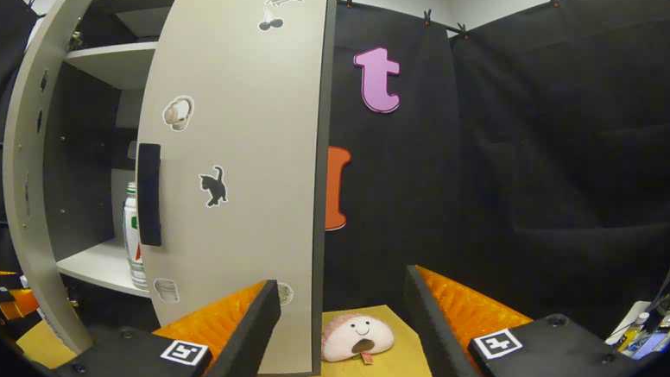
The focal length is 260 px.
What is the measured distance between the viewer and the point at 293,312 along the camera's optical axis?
1.271ft

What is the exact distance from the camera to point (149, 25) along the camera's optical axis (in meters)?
0.369

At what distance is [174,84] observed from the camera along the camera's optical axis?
0.274 m

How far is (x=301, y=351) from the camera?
15.69 inches

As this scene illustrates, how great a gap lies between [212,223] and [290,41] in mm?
326

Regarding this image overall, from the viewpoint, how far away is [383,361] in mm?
510

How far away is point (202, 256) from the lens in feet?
1.054

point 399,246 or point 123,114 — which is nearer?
point 123,114

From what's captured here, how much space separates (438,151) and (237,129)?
76.3cm

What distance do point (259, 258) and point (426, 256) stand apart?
72.7 cm

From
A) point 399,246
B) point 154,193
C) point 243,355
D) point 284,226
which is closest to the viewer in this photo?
point 243,355

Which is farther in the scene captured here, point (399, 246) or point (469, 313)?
point (399, 246)

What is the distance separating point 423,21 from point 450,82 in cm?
37.6

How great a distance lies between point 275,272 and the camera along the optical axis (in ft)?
1.215

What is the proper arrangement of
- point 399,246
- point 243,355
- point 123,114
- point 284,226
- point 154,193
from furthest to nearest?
point 399,246 > point 123,114 > point 284,226 > point 154,193 > point 243,355

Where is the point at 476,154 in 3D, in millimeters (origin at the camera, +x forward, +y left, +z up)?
(832, -509, 130)

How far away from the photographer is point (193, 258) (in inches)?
12.42

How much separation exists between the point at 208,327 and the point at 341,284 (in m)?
0.818

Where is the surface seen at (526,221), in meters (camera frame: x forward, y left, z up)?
(0.644, -0.604, -0.130)

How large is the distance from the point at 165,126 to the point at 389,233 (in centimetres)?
76.7

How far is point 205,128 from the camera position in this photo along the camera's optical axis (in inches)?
12.00

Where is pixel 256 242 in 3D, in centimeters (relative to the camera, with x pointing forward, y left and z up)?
(35.4, 11.1, -8.9)
